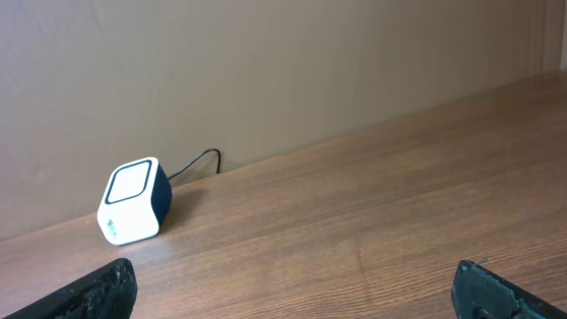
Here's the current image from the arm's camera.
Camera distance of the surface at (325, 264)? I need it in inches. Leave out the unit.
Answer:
13.9
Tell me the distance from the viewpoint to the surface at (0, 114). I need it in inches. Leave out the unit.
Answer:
23.3
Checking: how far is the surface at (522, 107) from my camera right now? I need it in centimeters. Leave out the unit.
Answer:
51.5
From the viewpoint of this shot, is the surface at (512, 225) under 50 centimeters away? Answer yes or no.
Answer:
yes
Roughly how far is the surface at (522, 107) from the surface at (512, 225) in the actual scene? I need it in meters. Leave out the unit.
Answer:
0.294
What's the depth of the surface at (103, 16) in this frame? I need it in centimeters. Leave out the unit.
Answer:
52.9
